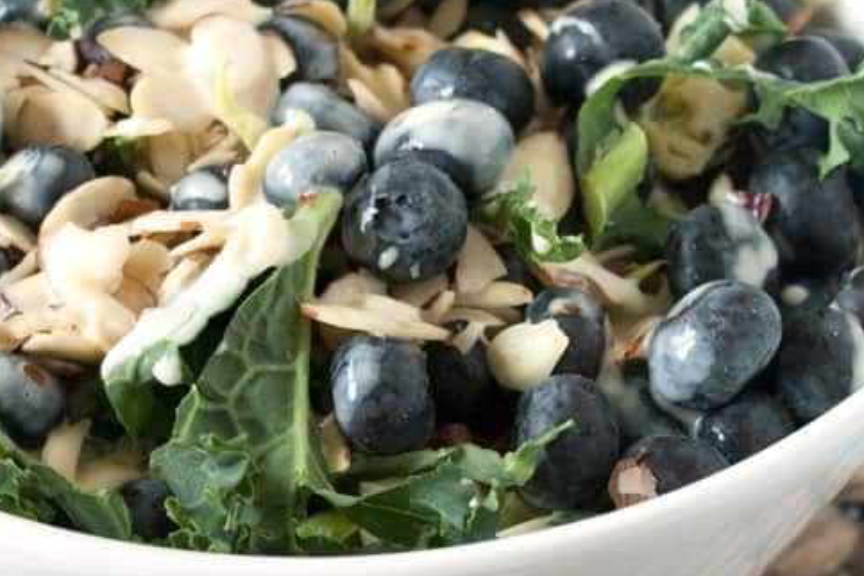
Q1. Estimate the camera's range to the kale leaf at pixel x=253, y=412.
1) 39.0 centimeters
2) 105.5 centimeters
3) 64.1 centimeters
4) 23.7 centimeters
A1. 1)

